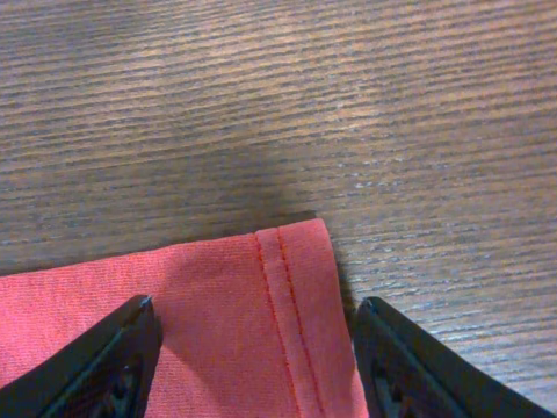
**Question:** Tell me the distance from the camera to the cloth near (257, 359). Round it.
**Answer:** about 0.10 meters

